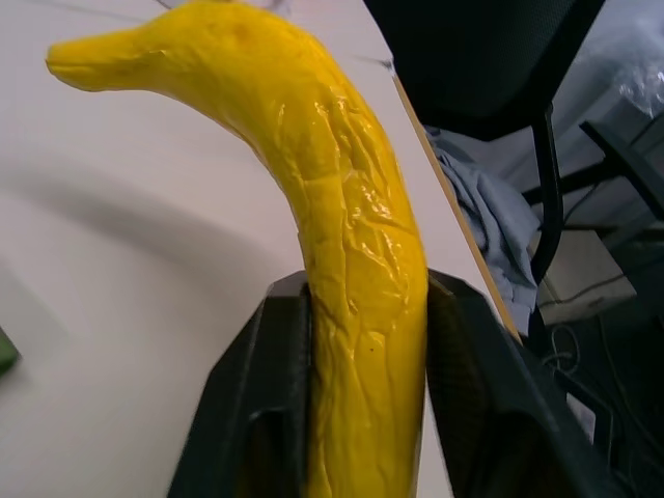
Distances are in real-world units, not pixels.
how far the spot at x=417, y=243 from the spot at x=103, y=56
About 89 mm apart.
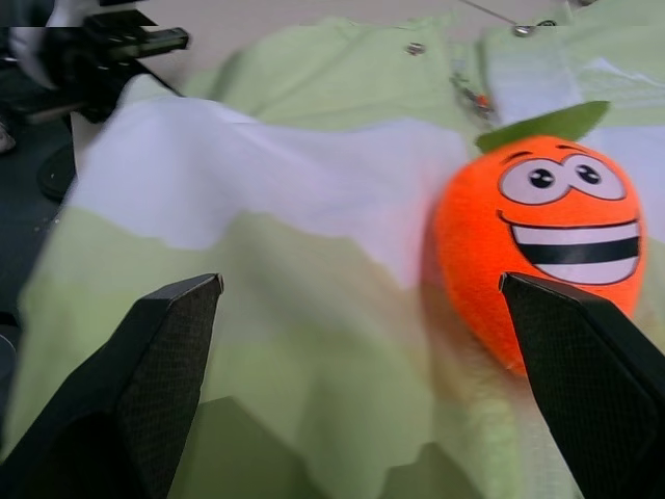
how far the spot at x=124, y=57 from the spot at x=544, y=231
About 273 mm apart.
